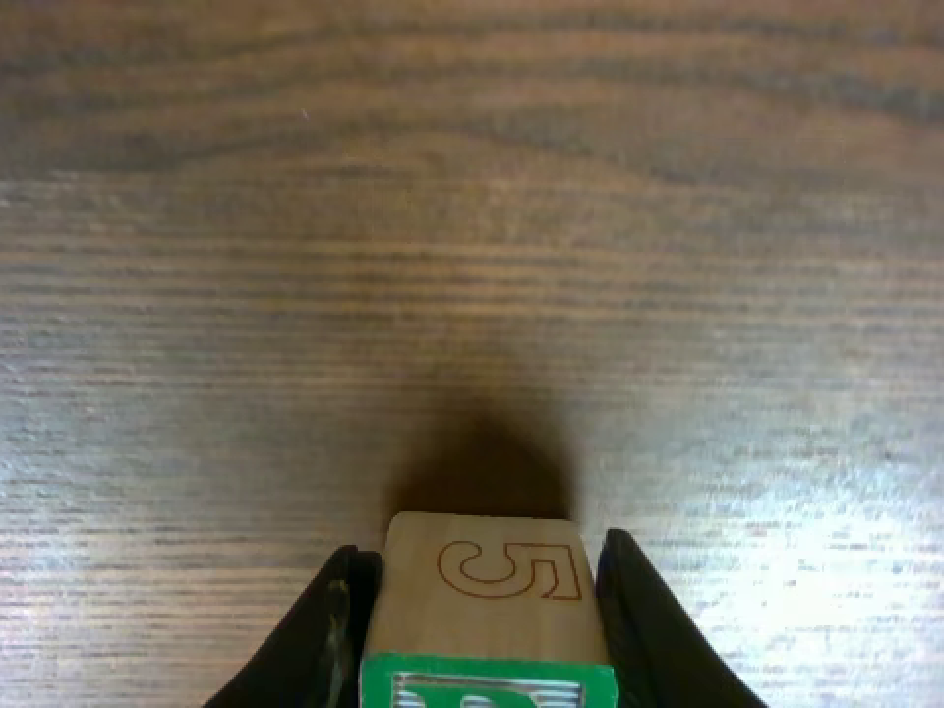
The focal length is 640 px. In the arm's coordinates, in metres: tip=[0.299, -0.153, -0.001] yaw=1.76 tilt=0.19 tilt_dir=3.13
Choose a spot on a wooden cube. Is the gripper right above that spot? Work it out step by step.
Wooden cube: pixel (488, 628)
Where the gripper would land: (462, 580)
Error right in the picture ≈ 0.002 m
Error up in the picture ≈ 0.007 m, after correcting for the viewing angle (in raw pixels, the point is below the landing spot)
Picture right, in the arm's axes = (cos(yaw), sin(yaw)) = (cos(1.76), sin(1.76)) = (-0.188, 0.982)
Picture up, in the arm's axes = (-sin(yaw), cos(yaw)) = (-0.982, -0.188)
Move = error right × picture right + error up × picture up = 0.002 × (-0.188, 0.982) + 0.007 × (-0.982, -0.188) = (-0.007, 0.001) m
Target = tip + move = (0.299, -0.153) + (-0.007, 0.001) = (0.292, -0.152) m
Distance to move = √((-0.007)² + 0.001²) = 0.007 m
Lined up (within 0.02 m)? 0.007 < 0.02, so yes
